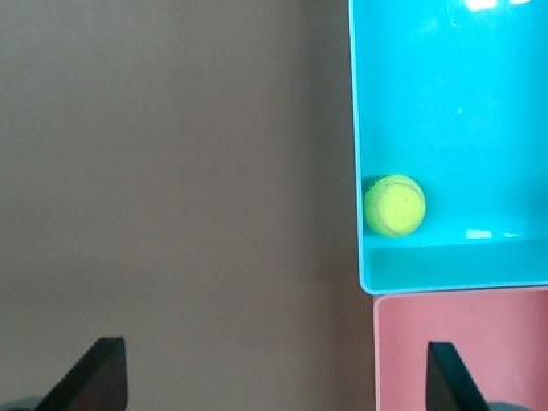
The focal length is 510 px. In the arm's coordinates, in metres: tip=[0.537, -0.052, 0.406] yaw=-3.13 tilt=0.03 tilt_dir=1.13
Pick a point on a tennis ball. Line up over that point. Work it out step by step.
Tennis ball: at (395, 203)
Going straight down, the gripper lands at: (306, 165)
Error right in the picture ≈ 0.091 m
Error up in the picture ≈ -0.032 m
Picture right, in the arm's axes = (cos(yaw), sin(yaw)) = (cos(-3.13), sin(-3.13)) = (-1.000, -0.012)
Picture up, in the arm's axes = (-sin(yaw), cos(yaw)) = (0.012, -1.000)
Move = error right * picture right + error up * picture up = 0.091 * (-1.000, -0.012) + (-0.032) * (0.012, -1.000) = (-0.091, 0.031) m
New position = tip + move = (0.537, -0.052) + (-0.091, 0.031) = (0.446, -0.021) m
Distance to move = sqrt((-0.091)^2 + 0.031^2) = 0.096 m
Lined up before the move (within 0.02 m)? 0.096 >= 0.02, so no
